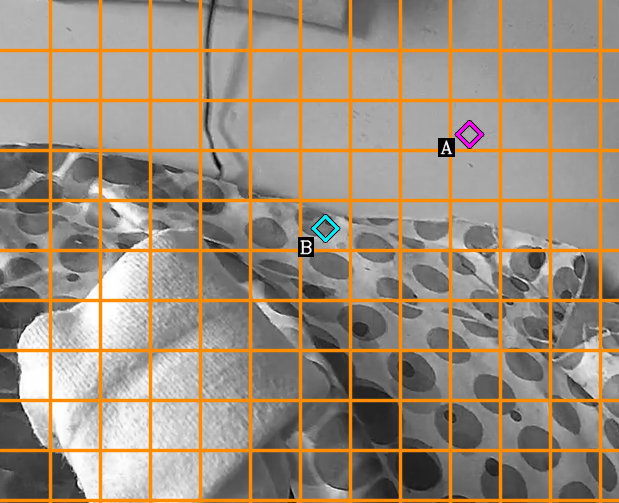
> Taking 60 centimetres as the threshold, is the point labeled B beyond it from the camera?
Nope
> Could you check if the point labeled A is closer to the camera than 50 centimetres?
Yep
